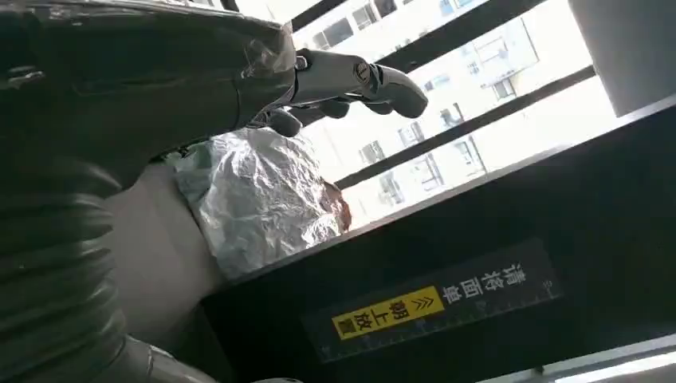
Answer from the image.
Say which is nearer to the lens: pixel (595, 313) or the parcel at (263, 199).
Pretty sure it's pixel (595, 313).
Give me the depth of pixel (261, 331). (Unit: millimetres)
Depth: 319 millimetres.
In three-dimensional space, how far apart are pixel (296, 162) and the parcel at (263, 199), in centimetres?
They're about 12.7 centimetres apart.
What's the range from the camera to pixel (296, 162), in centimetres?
55.4 centimetres from the camera.
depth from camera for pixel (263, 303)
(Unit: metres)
Somewhere near 0.315 metres.
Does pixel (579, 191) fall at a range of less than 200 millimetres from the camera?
No
